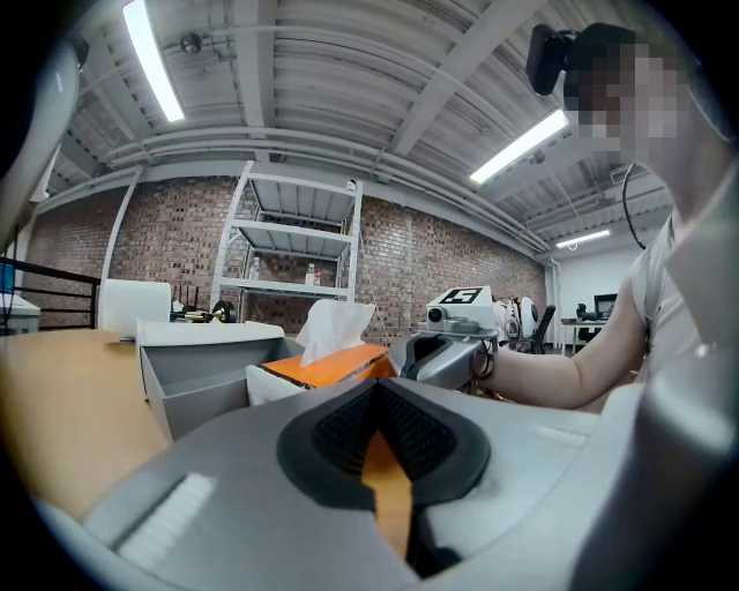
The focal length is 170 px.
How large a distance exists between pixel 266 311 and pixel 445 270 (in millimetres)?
2197

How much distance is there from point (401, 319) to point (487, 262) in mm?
1963

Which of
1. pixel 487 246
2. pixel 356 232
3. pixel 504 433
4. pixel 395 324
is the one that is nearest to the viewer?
pixel 504 433

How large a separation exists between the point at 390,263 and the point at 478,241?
178.6 centimetres

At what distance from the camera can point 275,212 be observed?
1504 mm

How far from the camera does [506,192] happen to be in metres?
2.056

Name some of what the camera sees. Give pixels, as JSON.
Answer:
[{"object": "tissue box", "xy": [334, 365]}]

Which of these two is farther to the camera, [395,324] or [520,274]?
[520,274]

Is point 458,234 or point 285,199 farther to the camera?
point 458,234

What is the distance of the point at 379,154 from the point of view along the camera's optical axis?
162.3 centimetres

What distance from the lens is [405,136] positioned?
1.486 metres

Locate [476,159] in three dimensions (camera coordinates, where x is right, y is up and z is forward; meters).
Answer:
(1.438, 1.829, 1.805)

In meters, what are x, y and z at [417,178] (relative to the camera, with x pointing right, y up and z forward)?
(0.597, 1.478, 1.946)

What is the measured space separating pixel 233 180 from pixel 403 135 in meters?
1.931

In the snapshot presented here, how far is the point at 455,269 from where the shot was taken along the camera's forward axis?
7.732ft

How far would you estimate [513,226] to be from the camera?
8.799ft

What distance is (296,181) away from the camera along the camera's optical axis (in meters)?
1.099

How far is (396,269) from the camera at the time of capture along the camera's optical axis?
2016 millimetres
